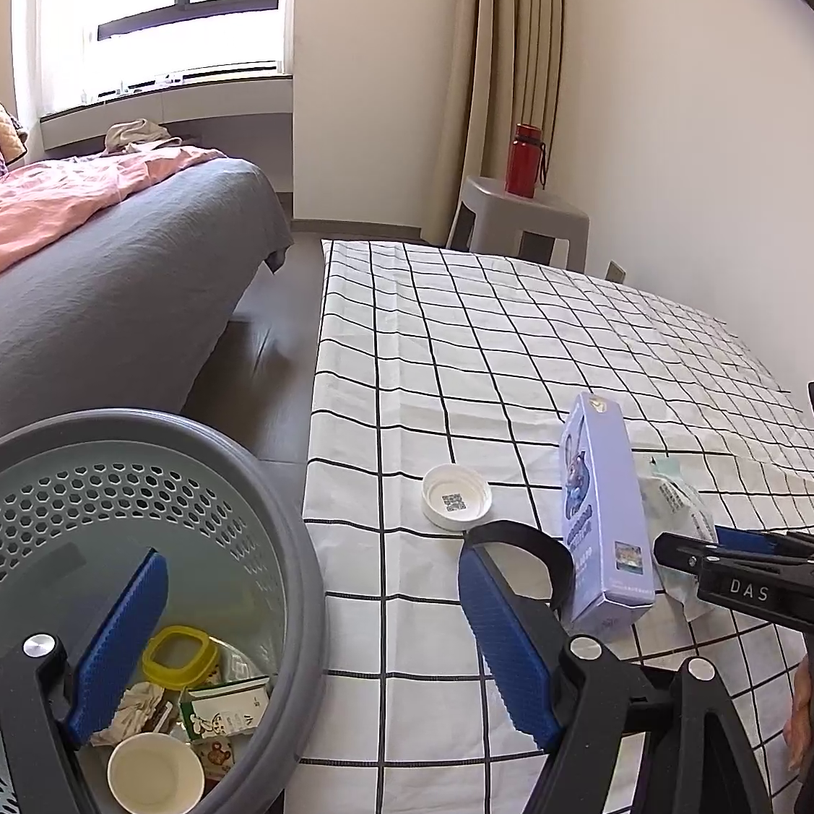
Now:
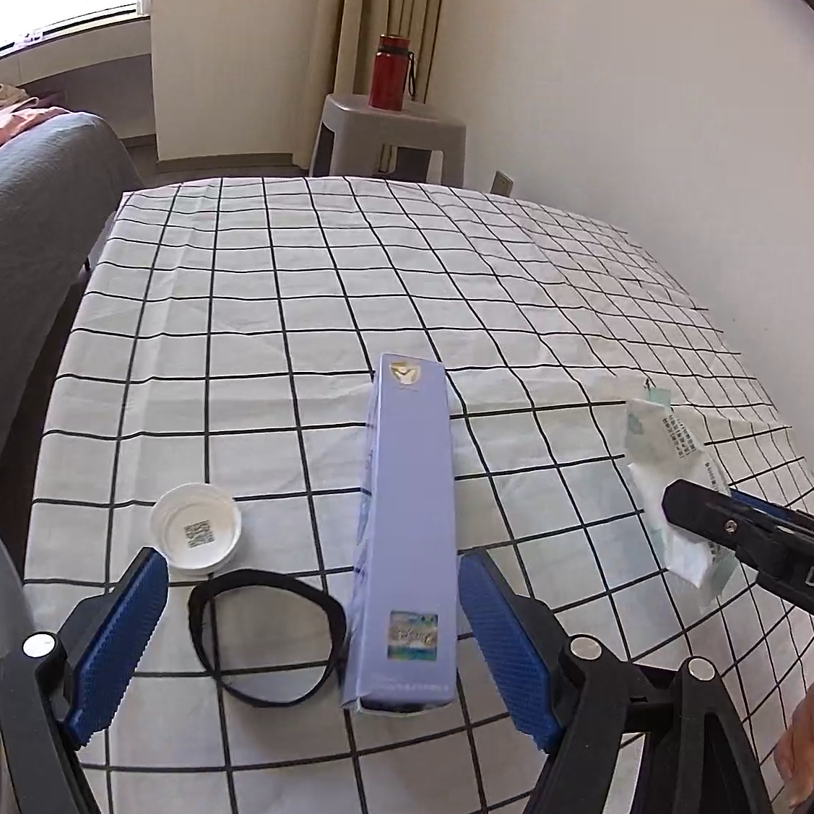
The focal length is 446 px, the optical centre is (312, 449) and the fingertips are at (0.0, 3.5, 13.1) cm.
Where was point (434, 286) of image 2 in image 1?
[589, 355]
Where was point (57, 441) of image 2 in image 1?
[328, 419]
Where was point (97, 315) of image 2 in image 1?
[343, 333]
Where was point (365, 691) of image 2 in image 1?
[606, 588]
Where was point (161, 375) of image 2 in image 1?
[405, 387]
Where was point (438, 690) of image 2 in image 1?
[644, 593]
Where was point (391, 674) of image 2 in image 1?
[619, 579]
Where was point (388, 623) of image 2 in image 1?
[614, 548]
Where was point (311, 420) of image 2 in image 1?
[522, 437]
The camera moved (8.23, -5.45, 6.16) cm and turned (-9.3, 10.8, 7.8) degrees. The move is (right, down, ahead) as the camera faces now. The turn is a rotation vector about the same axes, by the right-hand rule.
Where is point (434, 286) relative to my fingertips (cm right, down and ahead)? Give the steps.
Same point in image 1: (589, 355)
Lens distortion: too large to triangulate
Estimated depth: about 31.9 cm
Right of the camera: about 9.4 cm
Down from the camera: about -12.6 cm
Offset = (right, down, depth) - fingertips = (9.4, -12.6, 31.9) - (0.0, 3.5, 13.1) = (9.4, -16.1, 18.8) cm
Between the fingers? no
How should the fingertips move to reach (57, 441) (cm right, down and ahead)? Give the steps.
Same point in image 1: (328, 419)
Lens distortion: too large to triangulate
Estimated depth: about 19.9 cm
Right of the camera: about -12.9 cm
Down from the camera: about -0.4 cm
Offset = (right, down, depth) - fingertips = (-12.9, -0.4, 19.9) - (0.0, 3.5, 13.1) = (-12.9, -3.9, 6.8) cm
Between the fingers? no
